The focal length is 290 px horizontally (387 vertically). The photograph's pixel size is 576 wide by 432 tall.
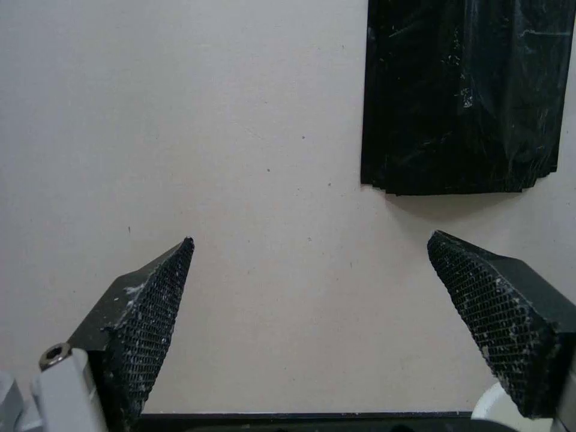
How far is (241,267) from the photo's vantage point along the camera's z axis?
0.549m

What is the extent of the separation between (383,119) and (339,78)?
3.49 inches

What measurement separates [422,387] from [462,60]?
0.448 meters

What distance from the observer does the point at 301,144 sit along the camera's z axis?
19.97 inches

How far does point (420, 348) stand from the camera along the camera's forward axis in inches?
22.08

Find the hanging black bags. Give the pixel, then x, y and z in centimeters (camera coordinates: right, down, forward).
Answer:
[462, 96], at (25.3, -13.2, 42.2)

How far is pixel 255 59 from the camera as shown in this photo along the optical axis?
1.596 feet

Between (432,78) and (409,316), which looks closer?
(432,78)

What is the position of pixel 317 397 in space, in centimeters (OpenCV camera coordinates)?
(5.8, 26.9, 58.3)

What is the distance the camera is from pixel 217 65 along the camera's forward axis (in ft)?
1.611

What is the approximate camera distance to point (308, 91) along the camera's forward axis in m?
0.491

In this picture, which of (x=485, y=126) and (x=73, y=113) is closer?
(x=485, y=126)

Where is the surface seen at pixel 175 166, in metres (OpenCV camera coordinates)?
(-0.201, -0.070, 0.523)

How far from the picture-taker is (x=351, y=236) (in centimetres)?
53.1

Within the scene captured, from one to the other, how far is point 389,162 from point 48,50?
60.4 cm

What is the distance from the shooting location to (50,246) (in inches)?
21.87

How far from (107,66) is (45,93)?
12.3 centimetres
